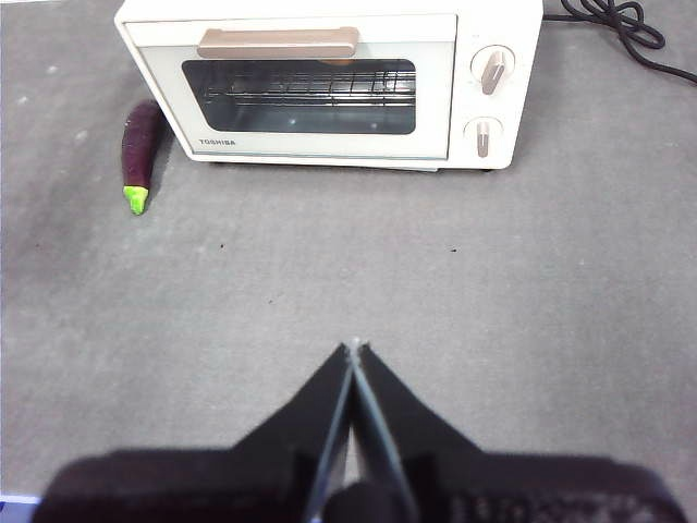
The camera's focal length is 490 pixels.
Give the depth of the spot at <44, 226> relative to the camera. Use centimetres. 57.0
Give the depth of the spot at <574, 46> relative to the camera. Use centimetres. 66.0
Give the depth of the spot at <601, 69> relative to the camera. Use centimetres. 63.0
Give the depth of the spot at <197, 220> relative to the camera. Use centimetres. 55.4
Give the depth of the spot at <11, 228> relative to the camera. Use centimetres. 57.2
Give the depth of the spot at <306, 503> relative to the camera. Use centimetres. 6.8
